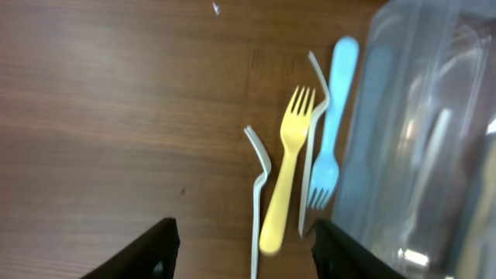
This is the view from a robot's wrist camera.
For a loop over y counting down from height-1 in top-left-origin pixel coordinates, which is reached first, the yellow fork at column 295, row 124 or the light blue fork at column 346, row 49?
the yellow fork

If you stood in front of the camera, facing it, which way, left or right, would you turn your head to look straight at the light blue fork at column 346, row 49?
left

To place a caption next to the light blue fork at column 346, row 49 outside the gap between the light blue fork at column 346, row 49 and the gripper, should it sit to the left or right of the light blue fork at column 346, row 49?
right

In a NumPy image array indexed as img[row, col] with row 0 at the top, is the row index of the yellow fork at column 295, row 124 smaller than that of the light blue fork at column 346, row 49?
no

